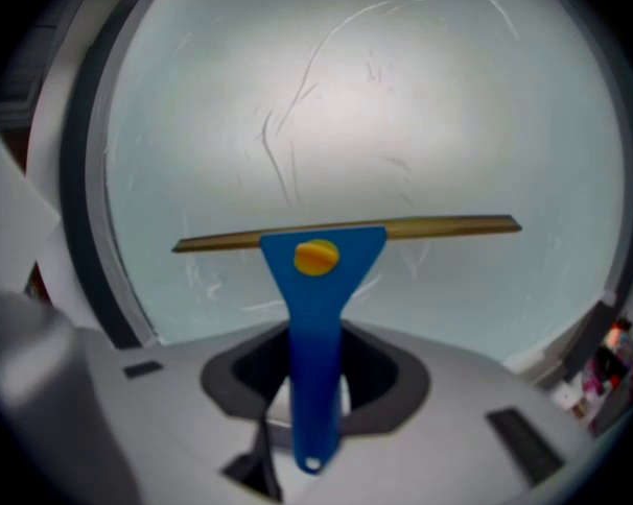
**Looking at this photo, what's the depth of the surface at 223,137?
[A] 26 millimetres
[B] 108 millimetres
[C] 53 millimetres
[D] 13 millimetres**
[B] 108 millimetres

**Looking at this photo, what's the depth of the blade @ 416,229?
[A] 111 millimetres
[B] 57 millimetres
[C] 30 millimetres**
[A] 111 millimetres

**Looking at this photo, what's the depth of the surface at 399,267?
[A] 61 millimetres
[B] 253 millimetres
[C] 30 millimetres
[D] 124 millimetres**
[D] 124 millimetres

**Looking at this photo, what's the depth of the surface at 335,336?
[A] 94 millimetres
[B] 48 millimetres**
[A] 94 millimetres

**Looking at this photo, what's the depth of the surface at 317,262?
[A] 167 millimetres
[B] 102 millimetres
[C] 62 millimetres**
[B] 102 millimetres

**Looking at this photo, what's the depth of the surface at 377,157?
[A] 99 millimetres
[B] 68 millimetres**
[A] 99 millimetres

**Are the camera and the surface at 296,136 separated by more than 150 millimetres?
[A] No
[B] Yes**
[A] No

